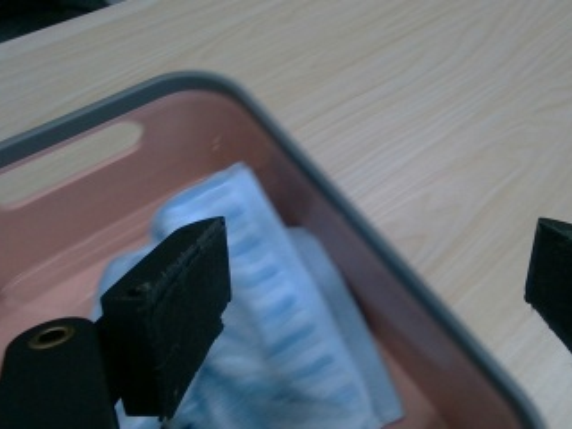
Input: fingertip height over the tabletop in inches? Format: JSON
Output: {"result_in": 5.8}
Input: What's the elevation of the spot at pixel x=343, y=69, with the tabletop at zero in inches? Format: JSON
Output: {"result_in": 0.0}
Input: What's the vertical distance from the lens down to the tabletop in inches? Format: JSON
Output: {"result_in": 9.8}
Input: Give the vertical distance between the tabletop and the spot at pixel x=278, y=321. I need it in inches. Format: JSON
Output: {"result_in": 2.1}
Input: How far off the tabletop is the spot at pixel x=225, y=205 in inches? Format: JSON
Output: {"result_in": 2.7}
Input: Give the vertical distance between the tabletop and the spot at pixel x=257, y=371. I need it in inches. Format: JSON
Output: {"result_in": 1.8}
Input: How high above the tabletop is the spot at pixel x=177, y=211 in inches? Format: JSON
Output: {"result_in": 2.6}
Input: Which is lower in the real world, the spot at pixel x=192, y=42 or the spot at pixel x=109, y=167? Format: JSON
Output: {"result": "spot at pixel x=192, y=42"}
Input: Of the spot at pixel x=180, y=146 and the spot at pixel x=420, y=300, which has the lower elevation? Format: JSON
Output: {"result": "spot at pixel x=180, y=146"}
